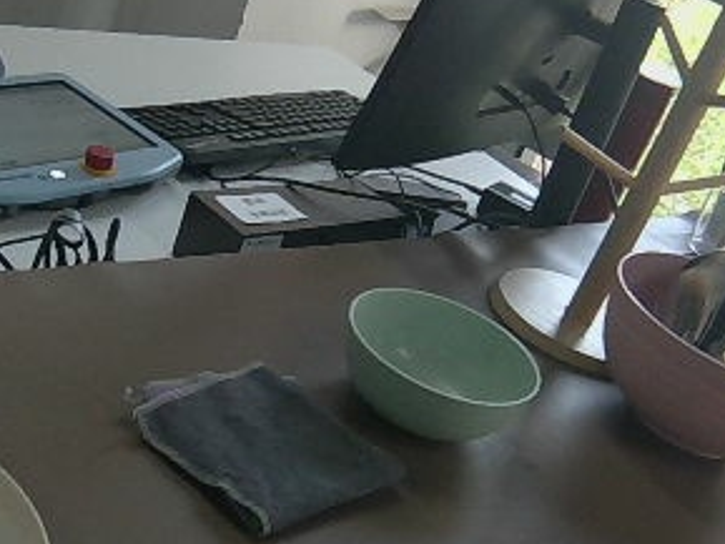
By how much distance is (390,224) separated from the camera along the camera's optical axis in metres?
1.285

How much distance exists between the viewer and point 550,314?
104.1 centimetres

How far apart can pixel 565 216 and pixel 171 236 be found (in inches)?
17.16

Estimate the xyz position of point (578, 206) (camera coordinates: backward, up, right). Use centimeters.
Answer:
(-133.8, 7.2, 23.8)

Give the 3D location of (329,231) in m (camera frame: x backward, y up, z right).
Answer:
(-1.220, 0.042, -0.034)

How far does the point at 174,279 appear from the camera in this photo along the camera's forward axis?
904 mm

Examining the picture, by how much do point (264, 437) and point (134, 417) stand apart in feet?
0.283

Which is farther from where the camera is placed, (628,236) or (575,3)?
(575,3)

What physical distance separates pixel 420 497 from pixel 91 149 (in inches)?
26.05

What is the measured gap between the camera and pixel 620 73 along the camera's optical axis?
48.57 inches

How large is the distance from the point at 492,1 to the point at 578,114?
0.187m

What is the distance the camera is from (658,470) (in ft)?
2.905

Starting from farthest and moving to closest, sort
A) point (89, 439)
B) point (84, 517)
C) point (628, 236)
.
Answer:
point (628, 236) → point (89, 439) → point (84, 517)

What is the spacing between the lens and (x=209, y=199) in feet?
3.878

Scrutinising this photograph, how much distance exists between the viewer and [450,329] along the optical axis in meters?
0.883

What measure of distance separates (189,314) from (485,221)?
562 millimetres

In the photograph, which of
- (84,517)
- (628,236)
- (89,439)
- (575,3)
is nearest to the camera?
(84,517)

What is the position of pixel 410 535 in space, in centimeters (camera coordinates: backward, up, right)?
(-71.1, -16.1, 2.9)

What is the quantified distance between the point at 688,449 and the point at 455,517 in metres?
0.241

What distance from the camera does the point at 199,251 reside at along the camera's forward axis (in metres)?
1.174

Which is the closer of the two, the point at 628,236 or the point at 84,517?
the point at 84,517

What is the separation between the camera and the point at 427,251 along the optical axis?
3.678 ft
